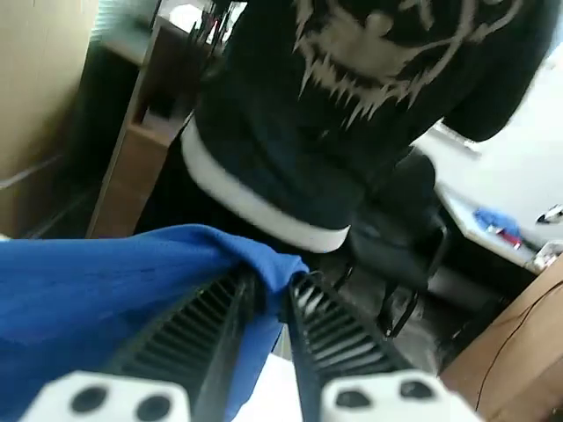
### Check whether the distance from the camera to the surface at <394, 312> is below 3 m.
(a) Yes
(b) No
a

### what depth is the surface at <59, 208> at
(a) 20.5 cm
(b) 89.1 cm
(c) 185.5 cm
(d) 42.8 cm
c

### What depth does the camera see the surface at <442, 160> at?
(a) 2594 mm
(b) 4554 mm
a

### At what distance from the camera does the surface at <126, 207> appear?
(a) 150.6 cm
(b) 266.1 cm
a

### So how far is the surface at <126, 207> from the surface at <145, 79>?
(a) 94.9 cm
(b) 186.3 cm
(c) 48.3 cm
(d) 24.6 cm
c

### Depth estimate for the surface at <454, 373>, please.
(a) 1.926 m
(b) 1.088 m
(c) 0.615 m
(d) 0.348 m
a

